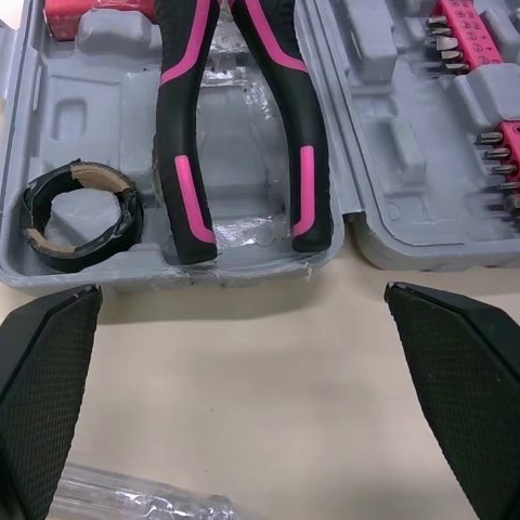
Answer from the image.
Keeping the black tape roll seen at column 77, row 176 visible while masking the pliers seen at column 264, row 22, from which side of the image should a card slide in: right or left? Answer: right
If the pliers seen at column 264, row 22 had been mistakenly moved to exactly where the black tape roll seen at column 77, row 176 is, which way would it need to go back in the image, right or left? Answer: right
